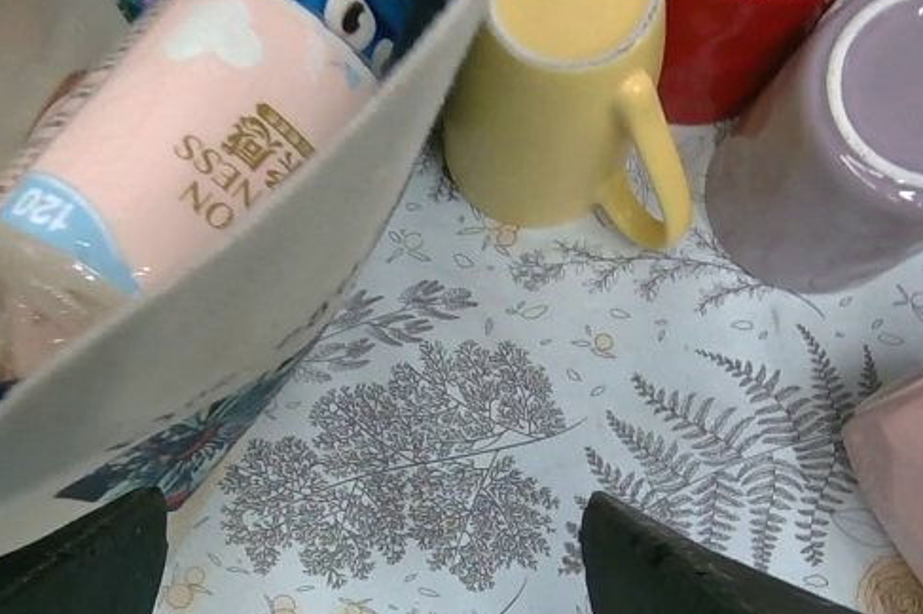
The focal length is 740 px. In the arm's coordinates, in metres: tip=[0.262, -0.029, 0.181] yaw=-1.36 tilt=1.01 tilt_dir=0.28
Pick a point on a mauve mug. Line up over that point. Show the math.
Mauve mug: at (850, 171)
Spot straight below the gripper: (413, 507)
Gap right in the image ~ 0.145 m
Gap up in the image ~ 0.107 m
Image right, in the arm's axes = (cos(yaw), sin(yaw)) = (cos(-1.36), sin(-1.36)) = (0.209, -0.978)
Image up, in the arm's axes = (-sin(yaw), cos(yaw)) = (0.978, 0.209)
Move = gap right * image right + gap up * image up = 0.145 * (0.209, -0.978) + 0.107 * (0.978, 0.209) = (0.135, -0.119) m
New position = tip + move = (0.262, -0.029) + (0.135, -0.119) = (0.397, -0.148) m
Length of the move = sqrt(0.135**2 + (-0.119)**2) = 0.180 m
Lined up before moving (within 0.02 m)? 0.180 >= 0.02, so no
